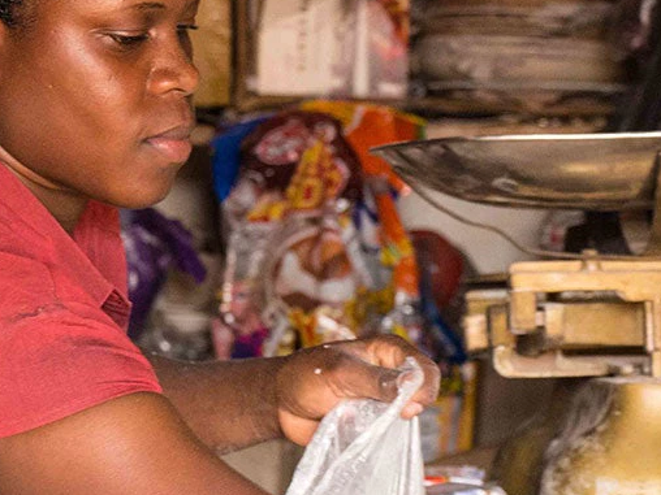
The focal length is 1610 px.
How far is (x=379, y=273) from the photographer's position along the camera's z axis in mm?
2599

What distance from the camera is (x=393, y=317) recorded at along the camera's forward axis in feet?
8.45

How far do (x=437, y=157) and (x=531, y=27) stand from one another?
1.34 m

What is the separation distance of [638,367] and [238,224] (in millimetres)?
1194

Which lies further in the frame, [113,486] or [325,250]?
[325,250]

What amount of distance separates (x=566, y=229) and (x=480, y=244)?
1.80ft

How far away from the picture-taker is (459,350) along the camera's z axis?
2664 mm

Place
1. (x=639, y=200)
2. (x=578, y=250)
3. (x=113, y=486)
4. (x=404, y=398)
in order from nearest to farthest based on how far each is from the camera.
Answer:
1. (x=113, y=486)
2. (x=404, y=398)
3. (x=639, y=200)
4. (x=578, y=250)

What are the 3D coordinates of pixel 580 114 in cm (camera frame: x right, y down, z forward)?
(42, -22, 271)

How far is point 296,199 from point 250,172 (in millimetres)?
92

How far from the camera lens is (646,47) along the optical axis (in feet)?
8.69

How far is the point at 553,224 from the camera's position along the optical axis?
2.69m

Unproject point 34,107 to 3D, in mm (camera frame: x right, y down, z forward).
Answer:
(-196, -93, 1057)

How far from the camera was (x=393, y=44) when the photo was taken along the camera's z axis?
2.74 metres

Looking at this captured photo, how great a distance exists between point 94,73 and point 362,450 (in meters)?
0.35

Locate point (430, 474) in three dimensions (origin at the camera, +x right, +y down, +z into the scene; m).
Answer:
(0.10, 0.23, 1.59)

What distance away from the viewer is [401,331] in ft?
8.33

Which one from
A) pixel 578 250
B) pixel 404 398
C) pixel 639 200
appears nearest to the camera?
pixel 404 398

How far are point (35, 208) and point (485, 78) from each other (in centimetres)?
175

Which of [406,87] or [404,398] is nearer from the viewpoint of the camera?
[404,398]

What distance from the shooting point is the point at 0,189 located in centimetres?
102

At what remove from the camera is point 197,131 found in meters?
2.69

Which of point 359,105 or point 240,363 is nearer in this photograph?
point 240,363
